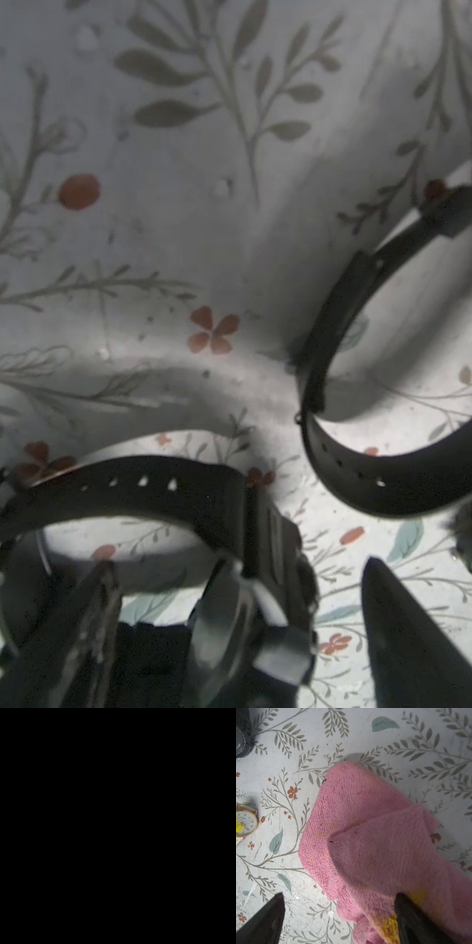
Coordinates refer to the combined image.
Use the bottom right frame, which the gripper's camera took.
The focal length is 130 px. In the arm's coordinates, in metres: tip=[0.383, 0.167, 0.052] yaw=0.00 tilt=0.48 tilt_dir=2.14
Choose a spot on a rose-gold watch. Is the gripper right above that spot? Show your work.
Rose-gold watch: pixel (240, 823)
Where the gripper would land: (353, 875)
Offset right in the picture ≈ -0.126 m
Offset up in the picture ≈ 0.047 m
Picture right, in the arm's axes = (cos(yaw), sin(yaw)) = (cos(0.00), sin(0.00)) = (1.000, 0.000)
Picture up, in the arm's axes = (-sin(yaw), cos(yaw)) = (0.000, 1.000)
Move = offset right · picture right + offset up · picture up = -0.126 · (1.000, 0.000) + 0.047 · (0.000, 1.000) = (-0.126, 0.047) m
Target = tip + move = (0.383, 0.167) + (-0.126, 0.047) = (0.257, 0.214) m
Distance to move = √((-0.126)² + 0.047²) = 0.134 m
Lined up (within 0.02 m)? 0.134 ≥ 0.02, so no
